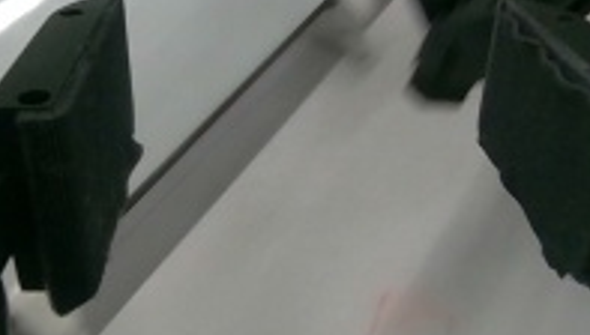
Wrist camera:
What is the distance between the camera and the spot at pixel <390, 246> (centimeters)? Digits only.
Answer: 23.6
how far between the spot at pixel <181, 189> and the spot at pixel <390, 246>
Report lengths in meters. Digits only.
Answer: 0.080
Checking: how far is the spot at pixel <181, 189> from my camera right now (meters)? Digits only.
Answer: 0.247
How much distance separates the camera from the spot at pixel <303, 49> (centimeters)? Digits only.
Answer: 29.3
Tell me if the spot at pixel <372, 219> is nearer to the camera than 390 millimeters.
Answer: Yes.
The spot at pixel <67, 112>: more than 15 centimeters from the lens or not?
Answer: No.
